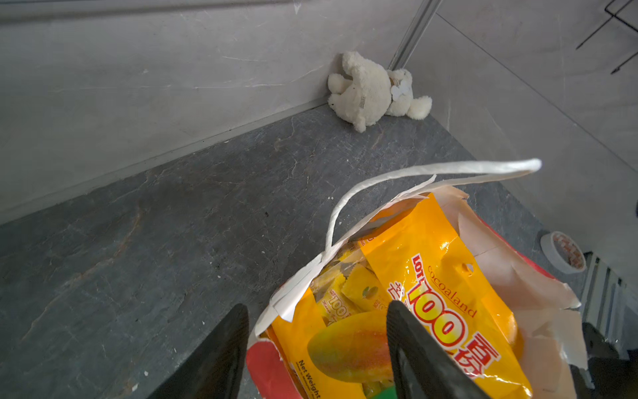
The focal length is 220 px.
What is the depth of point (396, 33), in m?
0.635
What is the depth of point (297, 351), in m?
0.173
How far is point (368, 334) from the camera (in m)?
0.156
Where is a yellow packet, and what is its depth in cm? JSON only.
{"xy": [422, 261], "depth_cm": 17.3}
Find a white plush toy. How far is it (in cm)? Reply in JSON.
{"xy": [373, 96], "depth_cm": 51.0}
